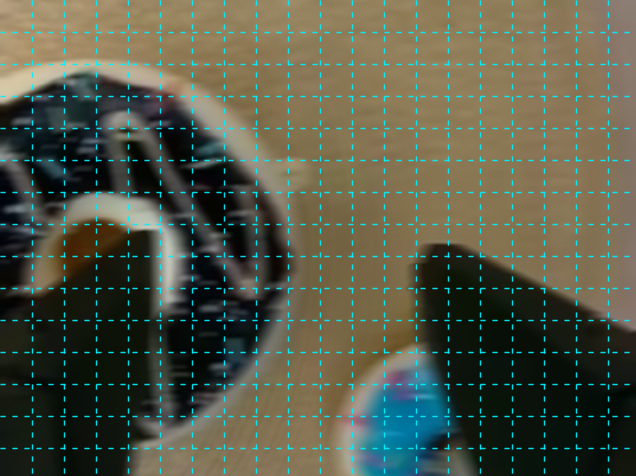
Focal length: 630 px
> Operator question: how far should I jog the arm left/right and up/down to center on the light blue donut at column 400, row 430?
Shift 0.027 m to the right and 0.053 m down.
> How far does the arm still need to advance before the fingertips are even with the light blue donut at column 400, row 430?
Approximately 0.017 m.
